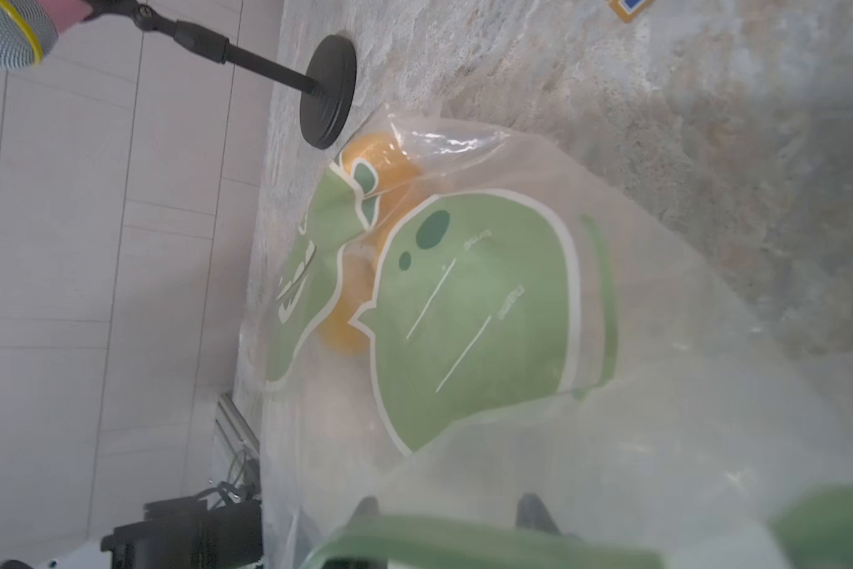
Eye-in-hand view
Along the direction of approach, how far does the orange-yellow pear near (x=383, y=157) lie ahead of the tips? -> About 28.2 centimeters.
Align with the orange-yellow pear near (x=383, y=157): left or right? -> Left.
Up or down in my own frame, to aim at the orange-yellow pear near (x=383, y=157)? -> Direction: up.
